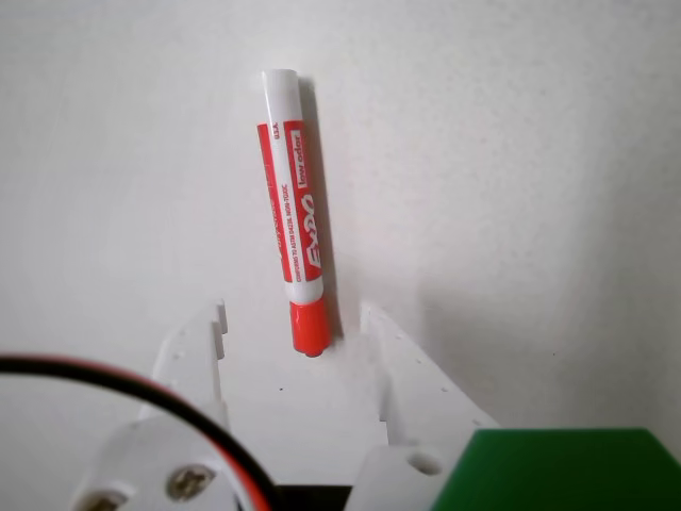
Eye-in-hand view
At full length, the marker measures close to 11.7 centimeters.
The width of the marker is 1.7 centimeters.
